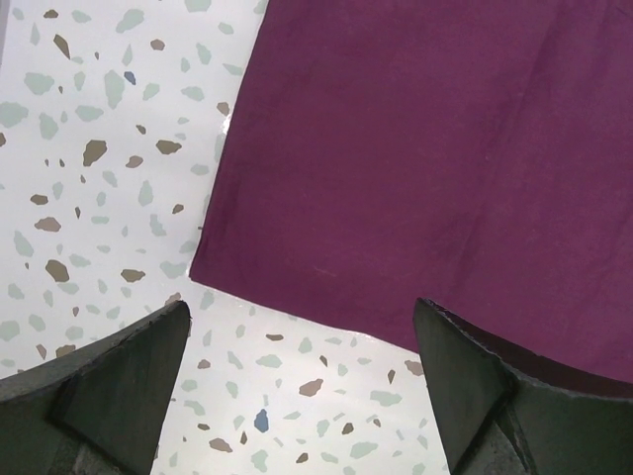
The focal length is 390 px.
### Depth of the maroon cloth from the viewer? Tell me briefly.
The maroon cloth sits about 11.3 inches away.

